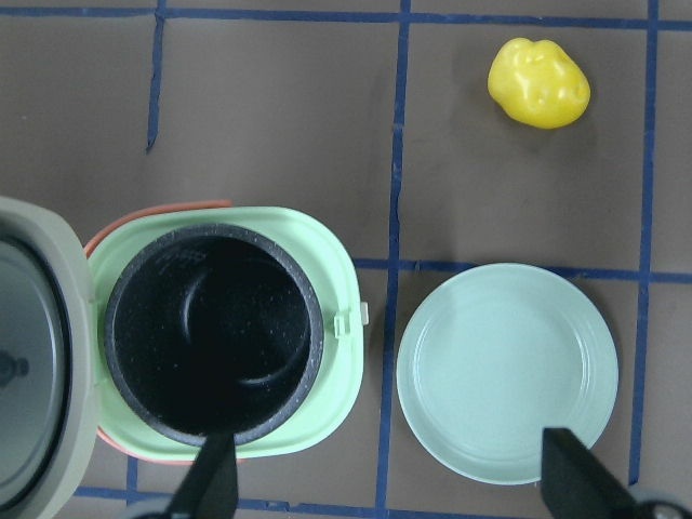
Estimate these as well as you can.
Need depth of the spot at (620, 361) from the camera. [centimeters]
47.3 cm

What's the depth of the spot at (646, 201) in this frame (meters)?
0.473 m

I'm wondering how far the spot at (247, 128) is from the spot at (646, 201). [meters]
0.391 m

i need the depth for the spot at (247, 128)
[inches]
19.4 in

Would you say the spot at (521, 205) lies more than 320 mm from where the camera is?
Yes

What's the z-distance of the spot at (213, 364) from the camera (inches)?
16.6 in

